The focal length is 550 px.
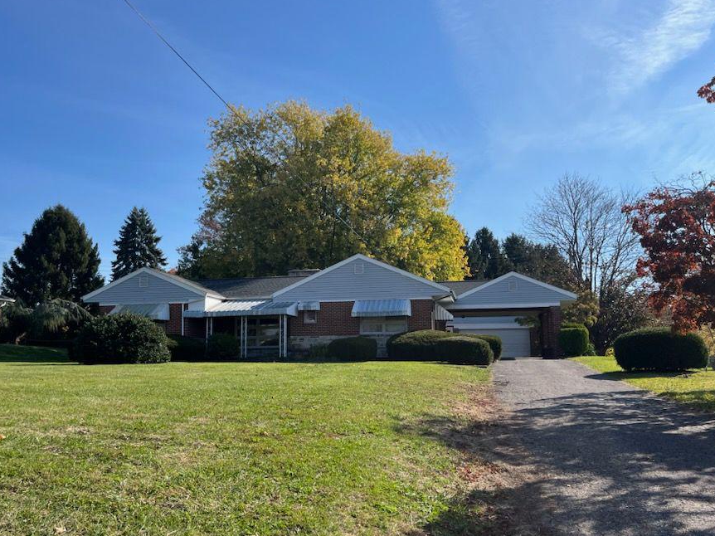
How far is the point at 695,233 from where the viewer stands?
1177cm

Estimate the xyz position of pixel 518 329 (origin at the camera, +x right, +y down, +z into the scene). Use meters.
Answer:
(9.69, 3.72, 33.27)

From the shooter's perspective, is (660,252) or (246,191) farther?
(246,191)

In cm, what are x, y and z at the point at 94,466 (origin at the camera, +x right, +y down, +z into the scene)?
(-222, 167, 461)

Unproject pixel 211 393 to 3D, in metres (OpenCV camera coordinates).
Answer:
(-2.47, 2.13, 9.34)

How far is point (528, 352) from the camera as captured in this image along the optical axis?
33195 mm

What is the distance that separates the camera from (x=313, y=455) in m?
5.60

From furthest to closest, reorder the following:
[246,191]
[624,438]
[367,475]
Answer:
[246,191]
[624,438]
[367,475]

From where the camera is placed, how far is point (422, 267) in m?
40.5

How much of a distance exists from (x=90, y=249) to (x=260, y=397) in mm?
41151

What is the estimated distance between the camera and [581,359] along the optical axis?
84.6 ft

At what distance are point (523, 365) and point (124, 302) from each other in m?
20.7

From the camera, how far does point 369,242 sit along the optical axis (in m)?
38.8

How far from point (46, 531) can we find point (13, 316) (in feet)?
114

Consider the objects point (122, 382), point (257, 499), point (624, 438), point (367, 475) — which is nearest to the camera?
point (257, 499)

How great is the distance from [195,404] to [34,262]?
135ft

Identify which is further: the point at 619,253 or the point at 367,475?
the point at 619,253

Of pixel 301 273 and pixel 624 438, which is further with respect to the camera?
pixel 301 273

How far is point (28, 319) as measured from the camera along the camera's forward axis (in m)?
32.5

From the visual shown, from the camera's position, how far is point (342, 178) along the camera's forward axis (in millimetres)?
39005

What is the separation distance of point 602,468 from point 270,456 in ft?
12.5

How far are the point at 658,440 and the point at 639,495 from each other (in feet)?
9.60

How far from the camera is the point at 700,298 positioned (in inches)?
473
